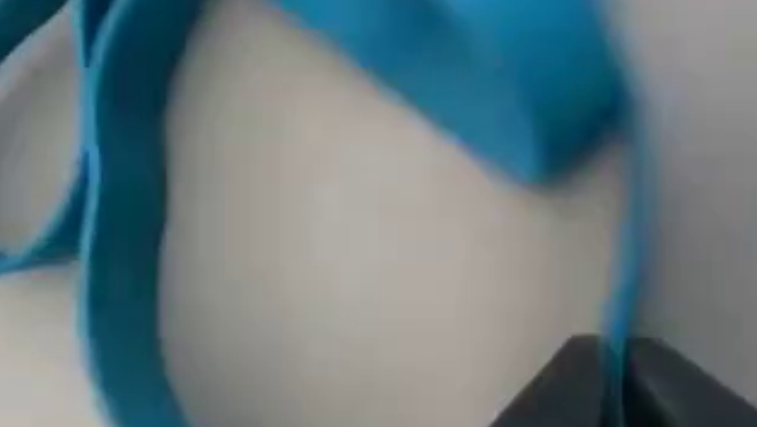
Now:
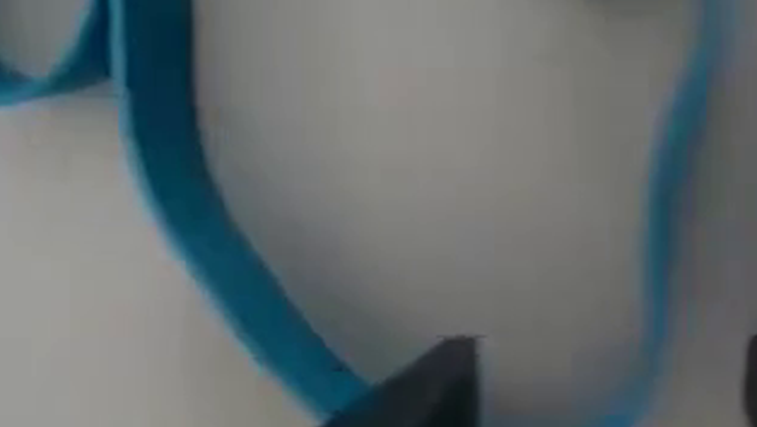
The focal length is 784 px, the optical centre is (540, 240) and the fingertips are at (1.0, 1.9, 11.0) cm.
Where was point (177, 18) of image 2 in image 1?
[151, 201]
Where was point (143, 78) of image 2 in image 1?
[109, 250]
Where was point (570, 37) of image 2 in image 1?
[524, 237]
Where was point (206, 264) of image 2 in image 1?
[135, 426]
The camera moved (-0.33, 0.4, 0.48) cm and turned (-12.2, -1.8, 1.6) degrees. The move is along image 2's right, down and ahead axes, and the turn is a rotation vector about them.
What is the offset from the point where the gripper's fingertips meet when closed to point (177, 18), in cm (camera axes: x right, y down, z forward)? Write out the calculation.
Match in image 1: (151, 201)
Lens distortion: small, but there's too little parallax to triangulate reliably
Depth by eye ≈ 12.1 cm
Right of the camera = (x - centre x) · depth / focal length = (177 - 540) · 12.1 / 784 = -5.6 cm
Down from the camera = (y - centre y) · depth / focal length = (18 - 240) · 12.1 / 784 = -3.4 cm
From the fingertips = (right, down, depth) - fingertips = (-5.6, -3.4, 12.1) - (1.0, 1.9, 11.0) = (-6.6, -5.3, 1.1) cm
Between the fingers? no
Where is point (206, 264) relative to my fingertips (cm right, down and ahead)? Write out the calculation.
Match in image 1: (135, 426)
Lens distortion: too large to triangulate
Depth by eye ≈ 11.9 cm
Right of the camera = (x - centre x) · depth / focal length = (206 - 540) · 11.9 / 784 = -5.1 cm
Down from the camera = (y - centre y) · depth / focal length = (264 - 240) · 11.9 / 784 = 0.4 cm
From the fingertips = (right, down, depth) - fingertips = (-5.1, 0.4, 11.9) - (1.0, 1.9, 11.0) = (-6.1, -1.5, 0.9) cm
Between the fingers? no
